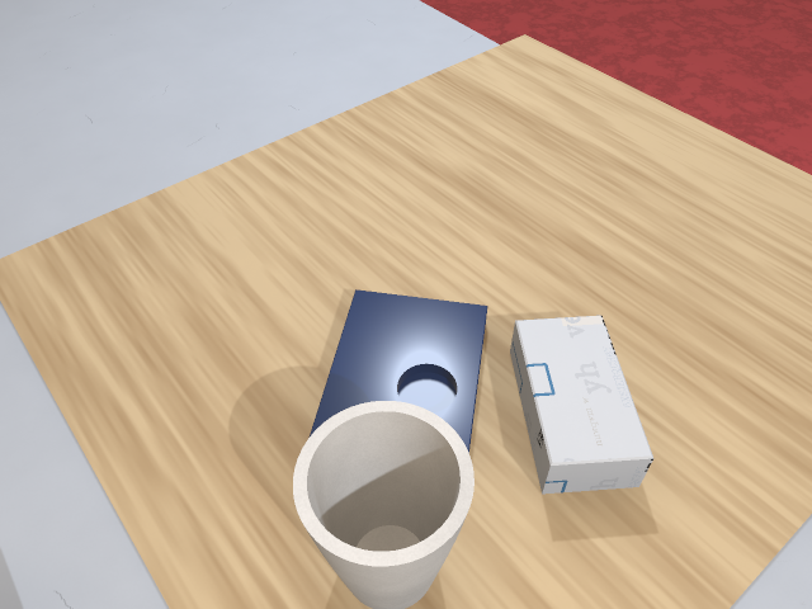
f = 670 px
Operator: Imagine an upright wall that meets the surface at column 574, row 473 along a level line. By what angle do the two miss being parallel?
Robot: 0 deg.
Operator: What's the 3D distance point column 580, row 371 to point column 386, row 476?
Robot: 10 cm.
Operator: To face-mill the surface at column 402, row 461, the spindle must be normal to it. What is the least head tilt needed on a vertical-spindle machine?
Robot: 82 deg.
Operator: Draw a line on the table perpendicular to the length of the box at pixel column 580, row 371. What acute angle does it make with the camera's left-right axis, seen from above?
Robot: 4 deg.
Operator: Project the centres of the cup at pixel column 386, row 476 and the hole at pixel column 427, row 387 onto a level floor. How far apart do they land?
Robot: 8 cm.
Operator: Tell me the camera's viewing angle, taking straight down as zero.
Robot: 43 deg.
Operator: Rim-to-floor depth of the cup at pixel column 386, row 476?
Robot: 7 cm.
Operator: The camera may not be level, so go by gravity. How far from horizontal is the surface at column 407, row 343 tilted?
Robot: 0 deg.
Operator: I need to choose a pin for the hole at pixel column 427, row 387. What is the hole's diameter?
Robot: 3 cm.
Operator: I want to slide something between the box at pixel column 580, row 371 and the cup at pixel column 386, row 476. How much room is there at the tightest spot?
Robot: 5 cm.
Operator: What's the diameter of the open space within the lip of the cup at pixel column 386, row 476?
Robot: 5 cm.
